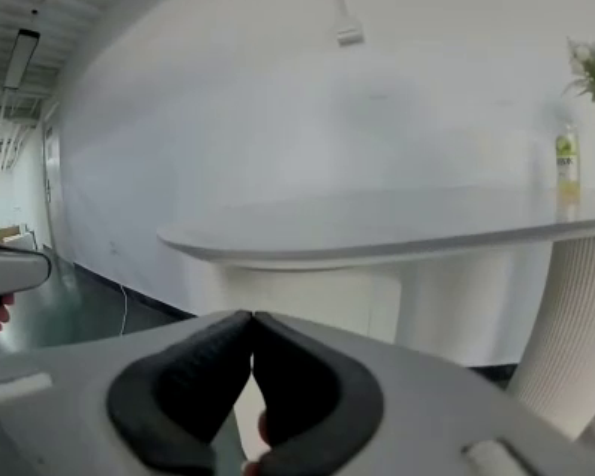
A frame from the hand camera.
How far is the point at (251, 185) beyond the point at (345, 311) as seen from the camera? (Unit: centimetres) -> approx. 57.5 centimeters
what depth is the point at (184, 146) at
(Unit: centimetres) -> approx. 94.8 centimeters
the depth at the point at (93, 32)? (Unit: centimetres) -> approx. 101.9 centimeters
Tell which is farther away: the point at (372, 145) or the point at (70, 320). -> the point at (70, 320)
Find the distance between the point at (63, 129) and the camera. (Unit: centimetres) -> approx. 147.4 centimeters
